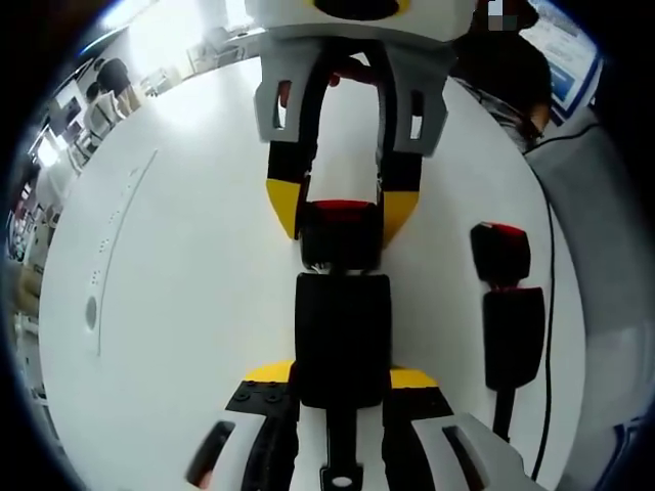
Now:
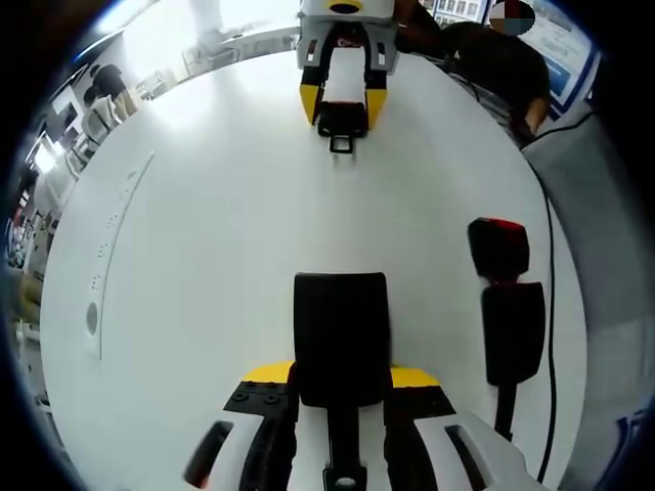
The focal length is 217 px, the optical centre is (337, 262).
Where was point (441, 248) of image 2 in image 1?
[445, 251]
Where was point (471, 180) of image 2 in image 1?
[474, 184]
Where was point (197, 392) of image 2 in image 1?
[197, 392]
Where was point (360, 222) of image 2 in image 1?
hidden
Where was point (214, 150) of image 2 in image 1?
[218, 149]
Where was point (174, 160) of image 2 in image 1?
[177, 157]
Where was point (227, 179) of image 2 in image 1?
[231, 178]
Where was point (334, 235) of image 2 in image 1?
hidden
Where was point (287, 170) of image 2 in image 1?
hidden
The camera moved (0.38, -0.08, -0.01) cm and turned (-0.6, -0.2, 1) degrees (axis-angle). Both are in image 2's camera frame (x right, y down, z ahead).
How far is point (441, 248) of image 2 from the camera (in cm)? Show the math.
Same point in image 1: (445, 251)
Lens distortion: too large to triangulate
Estimated depth ≈ 16.4 cm
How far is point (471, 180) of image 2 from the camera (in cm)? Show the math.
Same point in image 1: (474, 184)
Lens distortion: too large to triangulate
Estimated depth ≈ 19.3 cm
